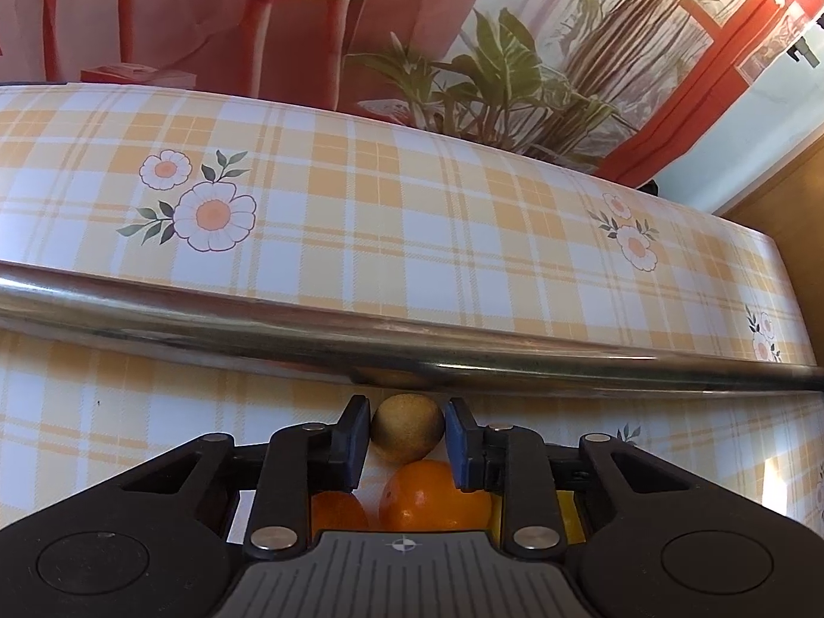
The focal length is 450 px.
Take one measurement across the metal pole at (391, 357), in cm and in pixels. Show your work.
Actual span ~ 2.6 cm
Edges: (388, 387), (397, 319)
Span in pixels = sqrt((397 - 388)**2 + (387 - 319)**2) = 69 px
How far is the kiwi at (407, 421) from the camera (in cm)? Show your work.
Actual span ~ 2.4 cm
Edges: (407, 394), (407, 462)
Span in pixels = 462 - 394 = 68 px
Distance = focal length * actual span / span in pixels = 450 * 2.4 / 68 = 15.9 cm
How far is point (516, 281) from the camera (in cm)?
23.0
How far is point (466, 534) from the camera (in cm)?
6.2
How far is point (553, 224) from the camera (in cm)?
26.2
